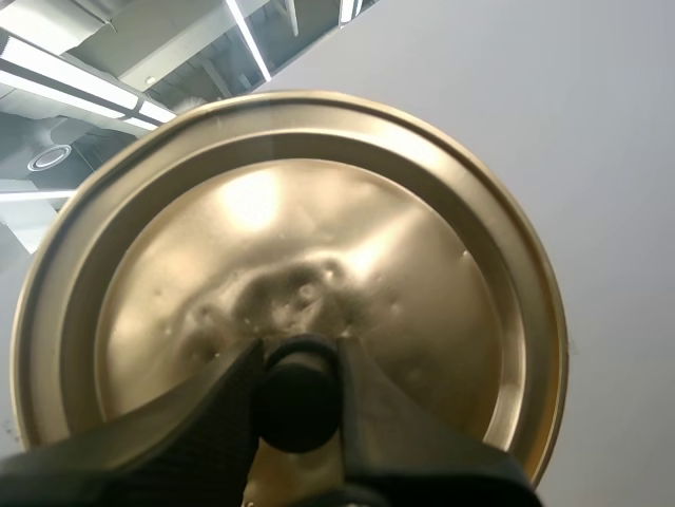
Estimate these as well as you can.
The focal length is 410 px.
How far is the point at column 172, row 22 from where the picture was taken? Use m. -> 2.28 m
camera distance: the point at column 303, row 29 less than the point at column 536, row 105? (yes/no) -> No
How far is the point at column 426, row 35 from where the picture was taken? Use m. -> 0.38 m
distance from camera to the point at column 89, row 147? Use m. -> 2.14 m
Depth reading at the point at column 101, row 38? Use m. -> 2.25 m
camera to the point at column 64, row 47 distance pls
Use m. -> 2.04 m
